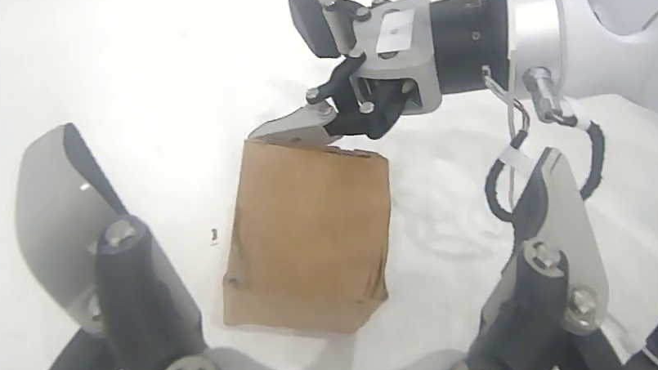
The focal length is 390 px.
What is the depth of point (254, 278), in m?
0.183
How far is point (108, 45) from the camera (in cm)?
34.8
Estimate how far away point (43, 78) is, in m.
0.311
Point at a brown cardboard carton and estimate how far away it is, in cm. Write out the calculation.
Location: (311, 214)
Opposite edges: (232, 231), (387, 243)
Apparent size = √((387 − 232)² + (243 − 231)²) = 155 px
True size ≈ 7.8 cm
Depth = focal length × true size / apparent size = 390 × 7.8 / 155 = 19.6 cm
